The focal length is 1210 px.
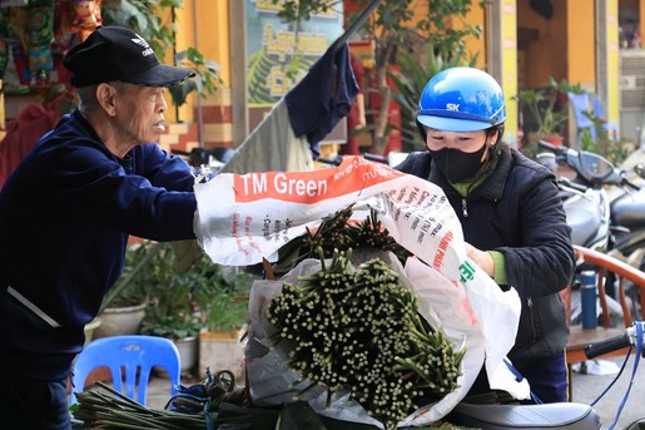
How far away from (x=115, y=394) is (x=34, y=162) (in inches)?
24.7

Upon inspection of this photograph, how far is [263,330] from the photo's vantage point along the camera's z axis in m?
2.71

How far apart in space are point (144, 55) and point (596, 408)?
4.46m

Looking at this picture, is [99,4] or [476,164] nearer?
[476,164]

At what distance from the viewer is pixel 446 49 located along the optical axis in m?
10.5

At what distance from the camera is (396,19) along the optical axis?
394 inches

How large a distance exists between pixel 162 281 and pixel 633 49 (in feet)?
52.7

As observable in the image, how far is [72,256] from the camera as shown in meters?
3.13

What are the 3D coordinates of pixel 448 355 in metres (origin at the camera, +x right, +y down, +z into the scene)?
(0.26, 0.29, 2.49)

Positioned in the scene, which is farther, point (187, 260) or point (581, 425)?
point (187, 260)

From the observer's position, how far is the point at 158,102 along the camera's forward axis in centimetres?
325

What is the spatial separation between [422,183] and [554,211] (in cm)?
104

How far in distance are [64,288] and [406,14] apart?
733 cm

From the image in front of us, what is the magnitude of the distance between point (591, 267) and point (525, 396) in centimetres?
467

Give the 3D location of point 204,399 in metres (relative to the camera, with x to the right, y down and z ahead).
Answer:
(-0.30, 0.46, 3.07)

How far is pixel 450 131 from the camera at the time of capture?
362 centimetres

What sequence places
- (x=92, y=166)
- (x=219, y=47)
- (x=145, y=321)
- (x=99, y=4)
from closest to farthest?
(x=92, y=166), (x=99, y=4), (x=145, y=321), (x=219, y=47)

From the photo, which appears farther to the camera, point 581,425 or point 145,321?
point 145,321

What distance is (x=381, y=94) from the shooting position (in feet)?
34.2

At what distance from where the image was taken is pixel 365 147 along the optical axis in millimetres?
12361

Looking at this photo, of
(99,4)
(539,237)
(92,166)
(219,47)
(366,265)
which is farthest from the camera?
(219,47)

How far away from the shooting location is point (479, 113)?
359 centimetres

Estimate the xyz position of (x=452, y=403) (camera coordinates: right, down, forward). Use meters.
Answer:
(0.28, 0.41, 2.64)
